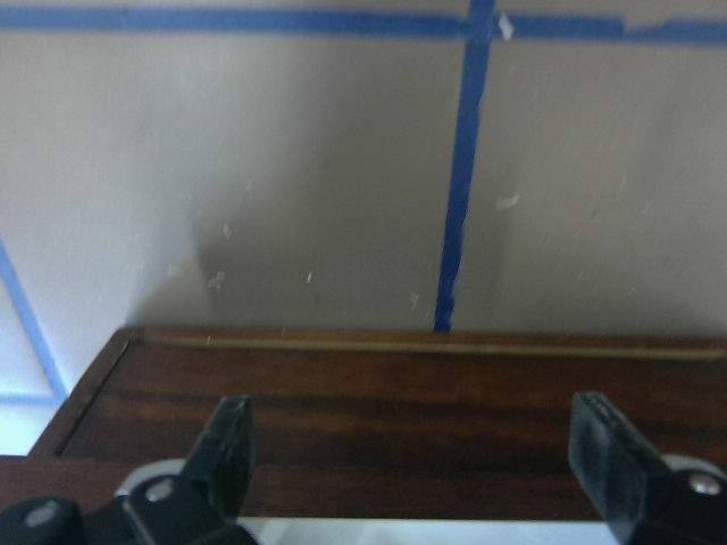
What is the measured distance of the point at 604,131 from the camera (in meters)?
0.23

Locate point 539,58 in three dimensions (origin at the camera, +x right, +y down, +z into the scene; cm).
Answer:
(6.7, -8.6, 21.4)

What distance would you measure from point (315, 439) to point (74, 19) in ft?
0.66

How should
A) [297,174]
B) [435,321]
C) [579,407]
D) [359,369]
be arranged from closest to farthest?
1. [579,407]
2. [297,174]
3. [359,369]
4. [435,321]

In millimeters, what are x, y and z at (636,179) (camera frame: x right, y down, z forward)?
(120, -41, 240)

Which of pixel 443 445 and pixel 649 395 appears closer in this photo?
pixel 443 445

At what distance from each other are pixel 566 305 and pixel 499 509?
132mm

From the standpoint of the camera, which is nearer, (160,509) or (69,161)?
(160,509)

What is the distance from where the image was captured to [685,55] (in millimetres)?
211

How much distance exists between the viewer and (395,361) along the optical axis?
0.28m

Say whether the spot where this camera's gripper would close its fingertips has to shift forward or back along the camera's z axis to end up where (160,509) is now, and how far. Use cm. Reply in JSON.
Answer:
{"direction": "back", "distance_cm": 6.8}

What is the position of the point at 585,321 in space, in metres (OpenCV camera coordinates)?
(0.115, 0.028, 0.287)

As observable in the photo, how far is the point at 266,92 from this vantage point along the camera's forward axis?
0.23 meters

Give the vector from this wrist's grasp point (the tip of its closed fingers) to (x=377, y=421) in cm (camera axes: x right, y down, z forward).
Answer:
(-0.9, 3.0, 8.3)

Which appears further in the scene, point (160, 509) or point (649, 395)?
point (649, 395)

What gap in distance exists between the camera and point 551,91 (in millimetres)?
221

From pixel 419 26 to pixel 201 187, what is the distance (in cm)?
12.4

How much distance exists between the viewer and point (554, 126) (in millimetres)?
229

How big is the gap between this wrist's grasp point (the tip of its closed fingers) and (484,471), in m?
0.08

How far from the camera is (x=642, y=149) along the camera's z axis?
23.2 cm

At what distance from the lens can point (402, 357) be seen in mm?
278

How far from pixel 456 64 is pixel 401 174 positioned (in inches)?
2.09

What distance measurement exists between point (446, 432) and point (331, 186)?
0.12 metres

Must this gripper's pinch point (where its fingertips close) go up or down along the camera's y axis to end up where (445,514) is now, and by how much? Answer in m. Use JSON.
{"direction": "down", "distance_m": 0.045}

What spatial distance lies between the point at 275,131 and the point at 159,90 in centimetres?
5.2

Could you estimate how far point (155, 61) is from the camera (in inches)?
8.76

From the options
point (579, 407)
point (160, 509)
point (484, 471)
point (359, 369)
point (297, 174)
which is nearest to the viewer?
point (160, 509)
